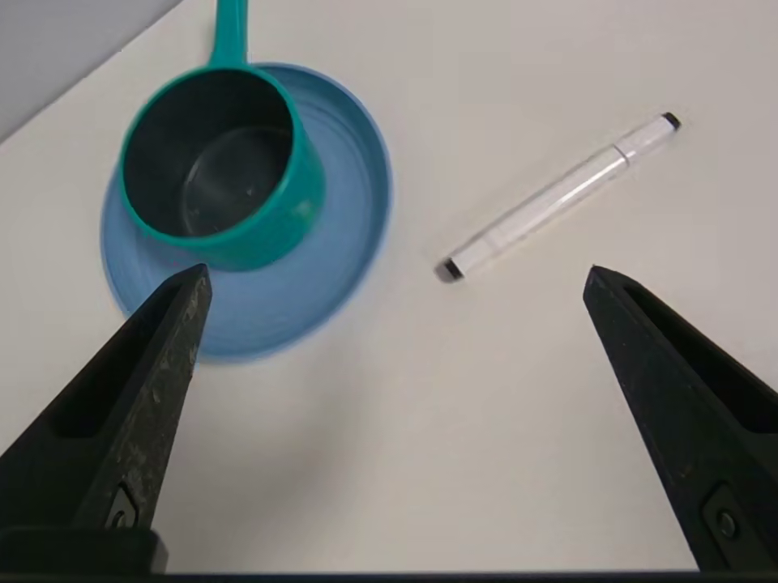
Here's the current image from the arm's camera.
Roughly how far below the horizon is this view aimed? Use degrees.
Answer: 73 degrees
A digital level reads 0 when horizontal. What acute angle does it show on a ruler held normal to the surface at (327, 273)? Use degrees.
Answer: 85 degrees
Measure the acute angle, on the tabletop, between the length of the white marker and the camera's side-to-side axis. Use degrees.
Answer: 32 degrees
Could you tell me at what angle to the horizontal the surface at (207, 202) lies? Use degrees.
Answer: 12 degrees
